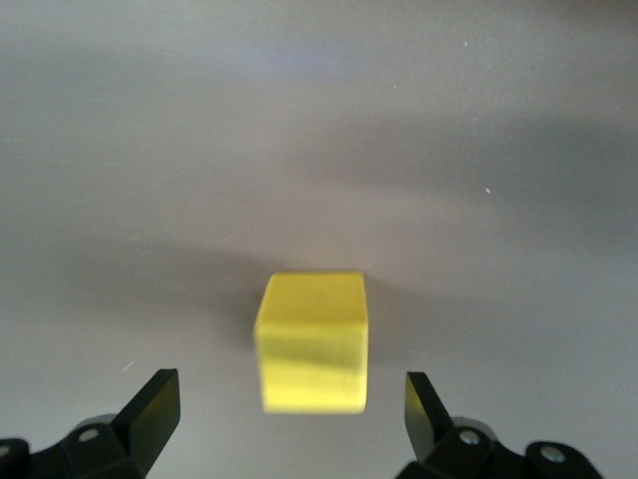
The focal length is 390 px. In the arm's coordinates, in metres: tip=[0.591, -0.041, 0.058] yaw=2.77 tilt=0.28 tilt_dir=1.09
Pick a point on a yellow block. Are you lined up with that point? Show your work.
Yellow block: pixel (311, 341)
Spot straight below the gripper: (297, 367)
Gap right in the image: about 0.007 m
Gap up in the image: about 0.013 m
Image right, in the arm's axes = (cos(yaw), sin(yaw)) = (cos(2.77), sin(2.77)) = (-0.932, 0.363)
Image up, in the arm's axes = (-sin(yaw), cos(yaw)) = (-0.363, -0.932)
Move = gap right * image right + gap up * image up = 0.007 * (-0.932, 0.363) + 0.013 * (-0.363, -0.932) = (-0.011, -0.010) m
Target = tip + move = (0.591, -0.041) + (-0.011, -0.010) = (0.580, -0.051) m
Length of the move = sqrt((-0.011)^2 + (-0.010)^2) = 0.015 m
Lined up (within 0.02 m)? 0.015 < 0.02, so yes
